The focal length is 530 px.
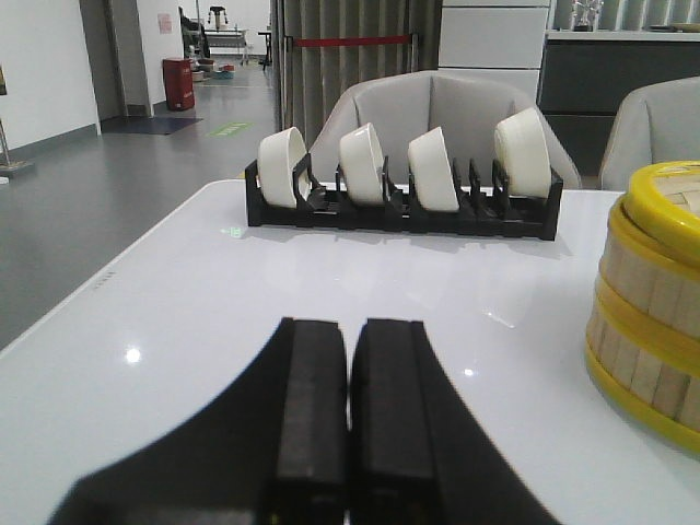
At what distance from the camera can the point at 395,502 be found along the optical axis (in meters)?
0.071

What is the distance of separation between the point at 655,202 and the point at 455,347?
0.194m

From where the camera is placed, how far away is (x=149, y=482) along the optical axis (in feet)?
0.205

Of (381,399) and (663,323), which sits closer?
(381,399)

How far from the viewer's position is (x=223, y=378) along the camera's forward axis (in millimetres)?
422

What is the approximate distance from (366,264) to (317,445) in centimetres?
54.7

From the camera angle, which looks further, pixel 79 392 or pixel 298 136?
pixel 298 136

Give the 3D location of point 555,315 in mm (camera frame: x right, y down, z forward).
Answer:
(196, 74, 517)

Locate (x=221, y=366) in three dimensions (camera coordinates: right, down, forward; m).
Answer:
(-0.105, 0.105, 0.437)

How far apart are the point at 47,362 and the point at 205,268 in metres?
0.197

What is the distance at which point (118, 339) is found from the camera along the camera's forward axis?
47.3cm

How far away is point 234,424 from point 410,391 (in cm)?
3.0

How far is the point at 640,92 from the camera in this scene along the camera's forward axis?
1045 millimetres

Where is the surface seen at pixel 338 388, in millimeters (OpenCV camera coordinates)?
(-2, 25, 91)

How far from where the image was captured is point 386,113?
104.7 centimetres

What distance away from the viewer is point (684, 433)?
0.349 m

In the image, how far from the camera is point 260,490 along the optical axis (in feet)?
0.210

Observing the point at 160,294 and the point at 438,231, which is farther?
the point at 438,231

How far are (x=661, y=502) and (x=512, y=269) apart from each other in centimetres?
31.6

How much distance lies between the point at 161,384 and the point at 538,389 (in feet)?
0.950

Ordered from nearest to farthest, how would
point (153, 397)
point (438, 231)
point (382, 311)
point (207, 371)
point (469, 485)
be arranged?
point (469, 485) → point (153, 397) → point (207, 371) → point (382, 311) → point (438, 231)

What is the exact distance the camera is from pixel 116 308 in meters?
0.523

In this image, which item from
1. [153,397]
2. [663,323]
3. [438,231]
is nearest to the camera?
[663,323]
